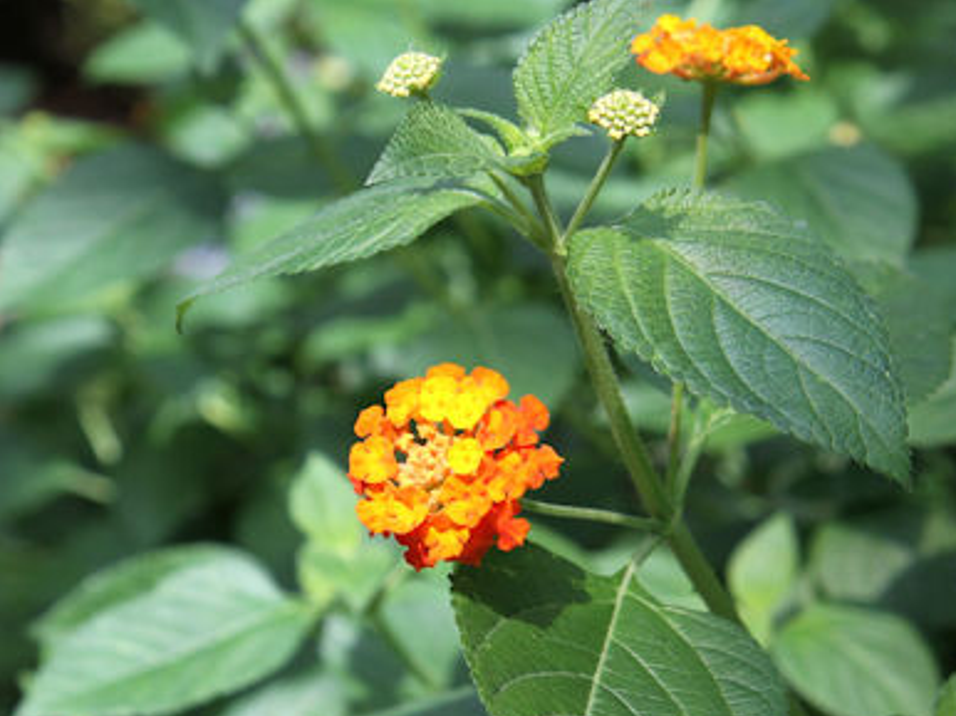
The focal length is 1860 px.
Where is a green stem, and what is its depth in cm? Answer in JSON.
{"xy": [600, 367], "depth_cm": 31.3}
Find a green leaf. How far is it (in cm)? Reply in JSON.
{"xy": [749, 320], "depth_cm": 29.2}
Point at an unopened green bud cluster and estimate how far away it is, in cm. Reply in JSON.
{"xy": [625, 115], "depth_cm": 30.3}
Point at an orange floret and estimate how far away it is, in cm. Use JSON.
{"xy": [449, 464], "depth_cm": 29.5}
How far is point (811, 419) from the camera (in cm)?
27.9
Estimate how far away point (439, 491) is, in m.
0.296
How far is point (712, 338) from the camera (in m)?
0.289
